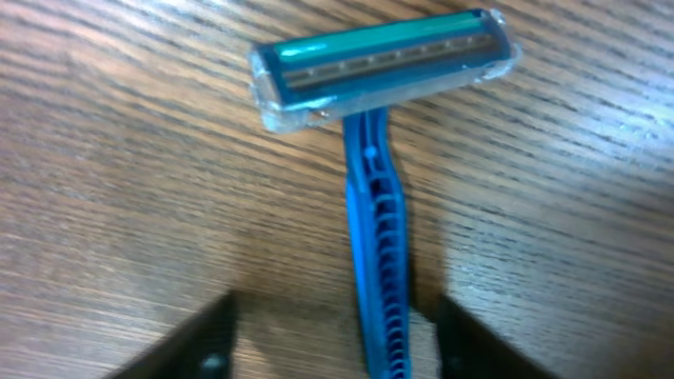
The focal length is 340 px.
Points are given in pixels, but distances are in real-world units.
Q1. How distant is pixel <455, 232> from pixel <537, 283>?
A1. 0.030 metres

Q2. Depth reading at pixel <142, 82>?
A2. 0.069 metres

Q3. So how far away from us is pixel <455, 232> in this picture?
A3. 0.084 metres

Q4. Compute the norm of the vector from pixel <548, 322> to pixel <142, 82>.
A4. 0.121 metres

